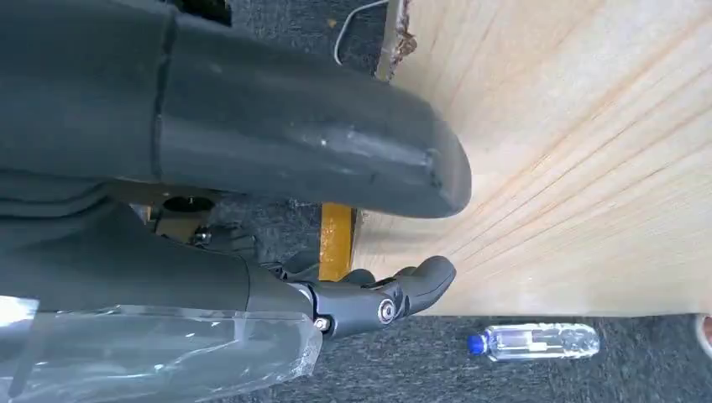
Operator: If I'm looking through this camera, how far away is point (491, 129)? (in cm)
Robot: 8.6 centimetres
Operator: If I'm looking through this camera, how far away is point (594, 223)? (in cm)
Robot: 15.4 centimetres
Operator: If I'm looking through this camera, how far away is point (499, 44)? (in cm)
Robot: 6.1 centimetres
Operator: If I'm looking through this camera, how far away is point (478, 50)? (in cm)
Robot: 6.3 centimetres
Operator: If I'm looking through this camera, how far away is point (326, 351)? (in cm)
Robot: 66.4 centimetres
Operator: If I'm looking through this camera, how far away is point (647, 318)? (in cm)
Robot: 70.4 centimetres
